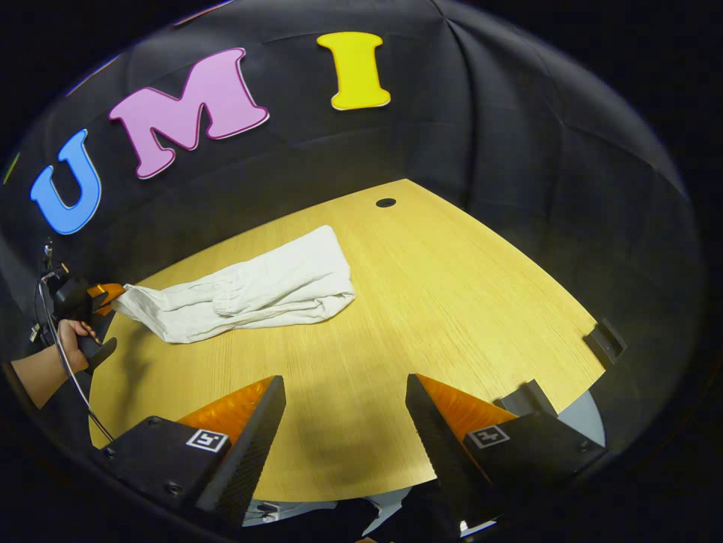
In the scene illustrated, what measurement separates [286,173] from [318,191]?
0.120m

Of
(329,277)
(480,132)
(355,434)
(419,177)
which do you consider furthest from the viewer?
(419,177)

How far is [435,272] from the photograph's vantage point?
1.327ft

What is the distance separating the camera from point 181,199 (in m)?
0.505

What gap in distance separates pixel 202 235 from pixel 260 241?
0.215 meters

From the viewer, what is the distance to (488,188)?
25.68 inches

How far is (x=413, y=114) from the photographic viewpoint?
1.814 feet

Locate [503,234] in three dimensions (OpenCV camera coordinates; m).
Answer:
(0.476, -0.142, 0.698)

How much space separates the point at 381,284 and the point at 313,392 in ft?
0.743

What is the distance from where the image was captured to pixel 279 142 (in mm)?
509

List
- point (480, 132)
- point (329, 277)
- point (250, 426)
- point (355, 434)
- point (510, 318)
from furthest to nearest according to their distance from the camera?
point (480, 132), point (329, 277), point (510, 318), point (355, 434), point (250, 426)

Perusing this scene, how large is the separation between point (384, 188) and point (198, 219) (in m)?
0.578

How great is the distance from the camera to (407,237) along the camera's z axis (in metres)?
0.498

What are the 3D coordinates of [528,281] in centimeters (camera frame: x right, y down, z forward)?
(28.2, 1.7, 33.6)

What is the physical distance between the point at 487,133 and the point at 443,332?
2.168ft

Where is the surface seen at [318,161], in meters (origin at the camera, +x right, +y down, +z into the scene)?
(-0.110, -0.344, 0.597)

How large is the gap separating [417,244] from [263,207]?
46.3cm

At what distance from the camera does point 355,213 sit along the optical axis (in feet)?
2.034

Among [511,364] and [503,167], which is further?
[503,167]

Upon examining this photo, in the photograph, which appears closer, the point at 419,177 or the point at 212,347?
the point at 212,347

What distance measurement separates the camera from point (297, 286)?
405 millimetres

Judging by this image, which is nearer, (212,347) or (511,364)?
(511,364)

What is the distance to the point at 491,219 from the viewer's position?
70.8 centimetres
